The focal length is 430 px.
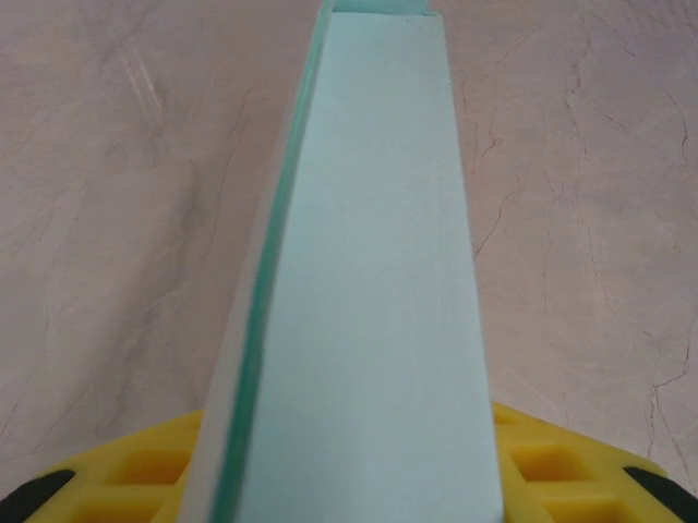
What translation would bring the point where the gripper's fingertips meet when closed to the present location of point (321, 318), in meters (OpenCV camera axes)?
(-0.004, -0.026, -0.023)

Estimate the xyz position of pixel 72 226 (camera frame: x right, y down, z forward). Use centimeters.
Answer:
(-14.0, -1.9, 22.0)

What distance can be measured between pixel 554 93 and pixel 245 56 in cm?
22.0

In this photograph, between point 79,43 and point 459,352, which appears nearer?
point 459,352

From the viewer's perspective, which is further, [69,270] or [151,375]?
[69,270]

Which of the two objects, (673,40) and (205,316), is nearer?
(205,316)

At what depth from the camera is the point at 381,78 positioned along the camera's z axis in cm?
10.9

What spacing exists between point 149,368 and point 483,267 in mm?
151

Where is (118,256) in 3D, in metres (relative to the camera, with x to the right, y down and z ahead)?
(-0.109, -0.003, 0.207)

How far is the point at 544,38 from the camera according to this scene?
1.063ft

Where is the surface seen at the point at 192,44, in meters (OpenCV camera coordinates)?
(-0.118, -0.172, 0.333)

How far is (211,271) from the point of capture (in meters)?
0.201

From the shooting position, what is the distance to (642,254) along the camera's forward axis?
200mm

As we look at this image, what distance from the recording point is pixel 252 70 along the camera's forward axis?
307 mm

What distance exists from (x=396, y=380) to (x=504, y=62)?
0.310 metres

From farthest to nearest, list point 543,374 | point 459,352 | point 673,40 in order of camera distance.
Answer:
1. point 673,40
2. point 543,374
3. point 459,352

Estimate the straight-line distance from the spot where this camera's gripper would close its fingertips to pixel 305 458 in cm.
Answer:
4.0

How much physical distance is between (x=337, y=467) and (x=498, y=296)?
0.152 metres

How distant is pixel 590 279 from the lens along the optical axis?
0.192m

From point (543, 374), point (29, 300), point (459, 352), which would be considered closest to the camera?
point (459, 352)

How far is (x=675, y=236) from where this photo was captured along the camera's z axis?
20.6cm

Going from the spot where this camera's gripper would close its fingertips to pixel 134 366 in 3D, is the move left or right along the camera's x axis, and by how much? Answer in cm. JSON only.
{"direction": "left", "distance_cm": 8.5}

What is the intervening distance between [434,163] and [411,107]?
0.019 metres

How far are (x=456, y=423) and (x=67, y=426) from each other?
16.1cm

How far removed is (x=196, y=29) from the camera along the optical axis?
1.137ft

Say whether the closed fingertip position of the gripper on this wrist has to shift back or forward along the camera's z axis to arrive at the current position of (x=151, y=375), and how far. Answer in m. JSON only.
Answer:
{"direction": "forward", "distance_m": 0.078}

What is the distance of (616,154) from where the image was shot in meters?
0.243
